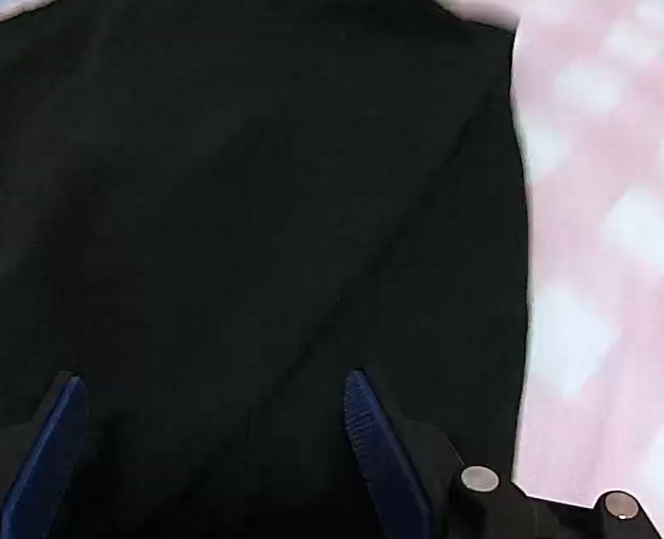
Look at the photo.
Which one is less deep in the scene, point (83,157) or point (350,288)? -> point (350,288)
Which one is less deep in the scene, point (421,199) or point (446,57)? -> point (421,199)
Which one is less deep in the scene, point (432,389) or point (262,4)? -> point (432,389)
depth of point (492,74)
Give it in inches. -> 9.5 inches
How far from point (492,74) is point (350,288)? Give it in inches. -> 5.5 inches
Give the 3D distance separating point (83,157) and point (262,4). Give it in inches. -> 6.3 inches
